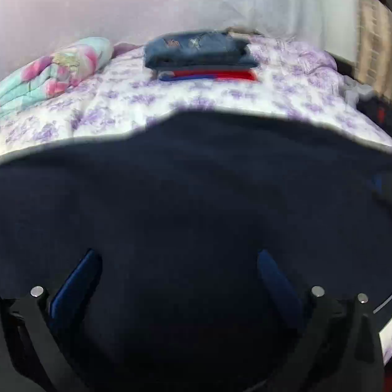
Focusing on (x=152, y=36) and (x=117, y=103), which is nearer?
(x=117, y=103)

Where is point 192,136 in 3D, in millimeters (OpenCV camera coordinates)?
(-2, -51, 160)

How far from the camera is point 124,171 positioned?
123mm

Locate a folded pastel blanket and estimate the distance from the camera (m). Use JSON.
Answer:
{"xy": [46, 80], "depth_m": 0.270}

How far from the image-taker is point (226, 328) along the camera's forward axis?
0.244 ft

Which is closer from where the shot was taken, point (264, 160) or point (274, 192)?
point (274, 192)

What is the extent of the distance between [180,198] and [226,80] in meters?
0.346

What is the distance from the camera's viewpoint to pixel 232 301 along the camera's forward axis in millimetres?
83

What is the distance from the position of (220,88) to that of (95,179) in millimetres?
285

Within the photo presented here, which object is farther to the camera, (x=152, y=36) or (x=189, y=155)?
(x=152, y=36)

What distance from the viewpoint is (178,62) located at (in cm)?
31.3

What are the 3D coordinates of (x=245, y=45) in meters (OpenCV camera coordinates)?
(0.124, -0.346, 0.328)

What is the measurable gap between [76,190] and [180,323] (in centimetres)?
10.1

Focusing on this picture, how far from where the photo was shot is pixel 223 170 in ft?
0.445

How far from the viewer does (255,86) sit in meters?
0.341

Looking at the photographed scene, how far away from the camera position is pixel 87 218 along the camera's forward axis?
0.323ft

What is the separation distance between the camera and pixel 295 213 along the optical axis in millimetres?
121

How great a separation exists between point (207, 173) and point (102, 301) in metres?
0.104

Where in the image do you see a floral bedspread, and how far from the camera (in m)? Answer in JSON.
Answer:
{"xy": [209, 92], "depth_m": 0.284}
